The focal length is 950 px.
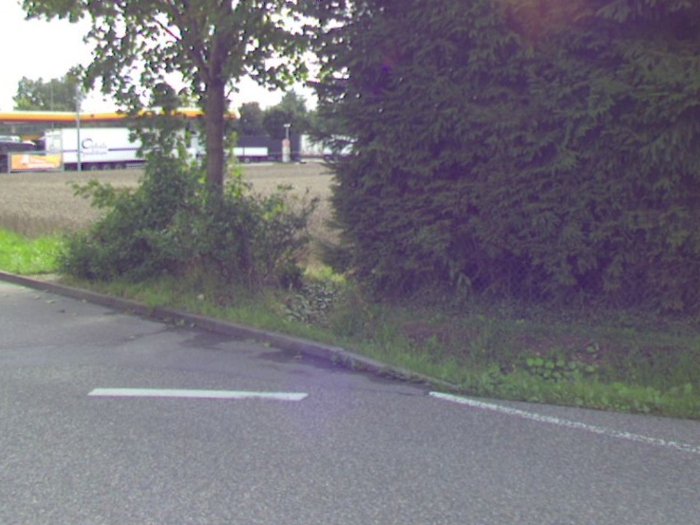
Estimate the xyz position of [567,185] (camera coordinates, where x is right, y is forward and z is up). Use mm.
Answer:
(1886, 8256, 654)

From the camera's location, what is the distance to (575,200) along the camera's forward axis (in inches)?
325

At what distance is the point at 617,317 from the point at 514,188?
142 cm

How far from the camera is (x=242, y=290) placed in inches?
421

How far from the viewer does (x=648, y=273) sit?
27.6ft

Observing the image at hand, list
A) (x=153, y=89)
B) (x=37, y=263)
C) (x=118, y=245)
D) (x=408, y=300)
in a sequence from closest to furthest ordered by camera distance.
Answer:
(x=408, y=300), (x=118, y=245), (x=153, y=89), (x=37, y=263)

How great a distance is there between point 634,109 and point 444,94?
5.34 feet

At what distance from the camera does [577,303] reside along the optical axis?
28.7ft

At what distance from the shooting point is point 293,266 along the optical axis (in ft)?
35.3

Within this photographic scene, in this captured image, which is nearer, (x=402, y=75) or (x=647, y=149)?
(x=647, y=149)

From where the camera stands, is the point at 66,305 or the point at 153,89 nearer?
the point at 66,305

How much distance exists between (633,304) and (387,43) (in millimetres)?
3217

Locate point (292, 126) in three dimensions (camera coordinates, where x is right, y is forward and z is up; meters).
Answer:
(-0.59, 9.50, 1.33)

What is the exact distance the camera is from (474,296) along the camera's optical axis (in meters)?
9.26

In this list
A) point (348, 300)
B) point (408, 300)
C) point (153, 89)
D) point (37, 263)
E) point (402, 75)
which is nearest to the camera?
point (402, 75)

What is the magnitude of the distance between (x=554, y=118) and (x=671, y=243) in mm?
1407

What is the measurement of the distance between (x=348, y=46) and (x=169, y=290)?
11.4ft

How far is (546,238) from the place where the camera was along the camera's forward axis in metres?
8.44

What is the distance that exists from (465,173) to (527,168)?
2.49 feet

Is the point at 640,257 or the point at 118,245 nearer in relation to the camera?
the point at 640,257

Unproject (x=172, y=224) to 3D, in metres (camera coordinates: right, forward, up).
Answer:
(-2.13, 11.27, 0.45)

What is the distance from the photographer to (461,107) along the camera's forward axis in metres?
8.30

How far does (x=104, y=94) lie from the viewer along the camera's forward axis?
1208cm
